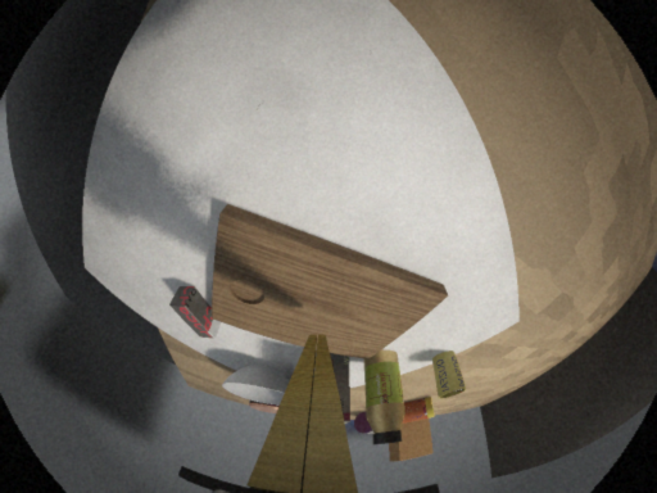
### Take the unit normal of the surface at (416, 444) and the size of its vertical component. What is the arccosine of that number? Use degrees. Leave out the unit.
90

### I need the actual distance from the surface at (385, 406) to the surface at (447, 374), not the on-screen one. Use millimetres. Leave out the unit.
99

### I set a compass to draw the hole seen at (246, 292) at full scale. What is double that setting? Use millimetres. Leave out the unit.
27

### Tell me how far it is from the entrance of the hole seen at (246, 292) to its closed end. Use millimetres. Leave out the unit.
3

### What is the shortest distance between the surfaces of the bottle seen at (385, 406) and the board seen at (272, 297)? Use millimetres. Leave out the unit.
9

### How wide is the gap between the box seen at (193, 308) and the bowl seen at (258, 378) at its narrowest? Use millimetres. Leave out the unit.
87

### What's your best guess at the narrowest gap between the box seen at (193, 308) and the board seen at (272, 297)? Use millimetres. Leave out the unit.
4

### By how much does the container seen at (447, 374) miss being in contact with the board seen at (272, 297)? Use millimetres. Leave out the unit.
104

